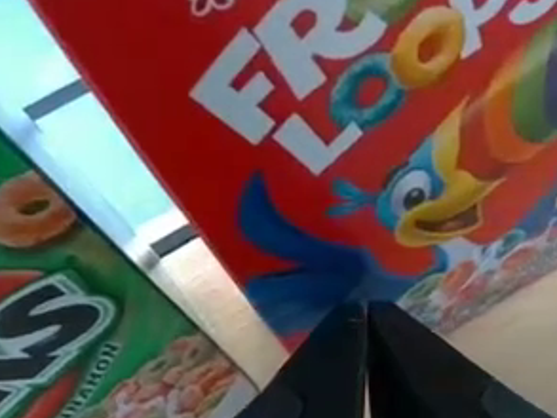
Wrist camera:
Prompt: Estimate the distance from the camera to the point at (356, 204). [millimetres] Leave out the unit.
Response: 86

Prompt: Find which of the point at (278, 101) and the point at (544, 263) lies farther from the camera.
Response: point at (544, 263)

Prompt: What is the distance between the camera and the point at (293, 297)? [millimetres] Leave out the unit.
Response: 100

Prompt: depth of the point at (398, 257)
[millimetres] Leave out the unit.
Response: 103

